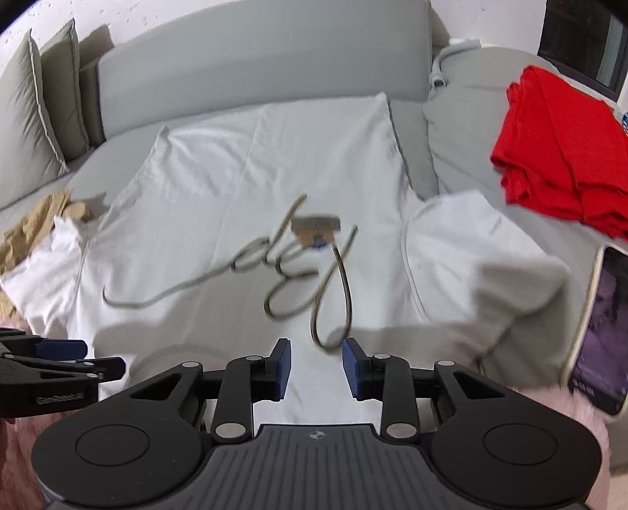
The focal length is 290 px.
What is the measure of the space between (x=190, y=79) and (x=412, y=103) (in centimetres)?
49.7

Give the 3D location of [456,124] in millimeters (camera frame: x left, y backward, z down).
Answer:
(-209, -368, -228)

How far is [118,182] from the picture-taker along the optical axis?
1.400ft

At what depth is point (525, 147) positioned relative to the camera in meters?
0.231

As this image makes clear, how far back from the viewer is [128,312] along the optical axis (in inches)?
9.21

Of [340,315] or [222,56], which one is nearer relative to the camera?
[340,315]

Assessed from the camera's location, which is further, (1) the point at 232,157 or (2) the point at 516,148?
(1) the point at 232,157

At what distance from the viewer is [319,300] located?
225 mm

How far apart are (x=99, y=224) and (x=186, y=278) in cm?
19.0

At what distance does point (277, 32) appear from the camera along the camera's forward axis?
1.464 ft

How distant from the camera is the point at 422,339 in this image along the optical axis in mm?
200

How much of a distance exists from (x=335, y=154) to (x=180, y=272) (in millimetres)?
248

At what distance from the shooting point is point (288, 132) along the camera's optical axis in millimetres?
423

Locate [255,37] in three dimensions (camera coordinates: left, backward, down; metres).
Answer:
(0.134, -0.455, -0.501)

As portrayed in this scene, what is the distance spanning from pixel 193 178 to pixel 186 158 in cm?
7.4

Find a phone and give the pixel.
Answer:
(605, 326)

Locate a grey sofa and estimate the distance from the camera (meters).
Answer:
[255, 67], 0.497 meters

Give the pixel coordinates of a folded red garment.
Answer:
(561,149)

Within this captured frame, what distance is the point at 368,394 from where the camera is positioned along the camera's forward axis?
0.305 feet

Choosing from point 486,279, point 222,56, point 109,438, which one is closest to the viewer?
point 109,438
